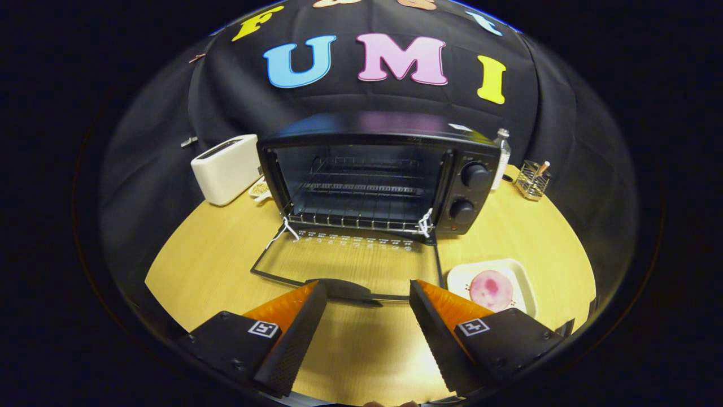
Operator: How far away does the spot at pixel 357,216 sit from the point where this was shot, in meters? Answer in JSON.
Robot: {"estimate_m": 0.29}
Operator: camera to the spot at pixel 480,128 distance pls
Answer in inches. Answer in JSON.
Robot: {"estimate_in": 26}
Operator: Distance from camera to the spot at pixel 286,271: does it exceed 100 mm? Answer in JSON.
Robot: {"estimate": true}
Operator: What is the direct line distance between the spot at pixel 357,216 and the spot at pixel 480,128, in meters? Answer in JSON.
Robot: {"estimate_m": 0.79}
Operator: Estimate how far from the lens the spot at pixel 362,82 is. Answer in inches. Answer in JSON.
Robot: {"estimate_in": 22}
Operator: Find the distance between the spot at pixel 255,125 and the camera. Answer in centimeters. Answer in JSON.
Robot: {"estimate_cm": 63}
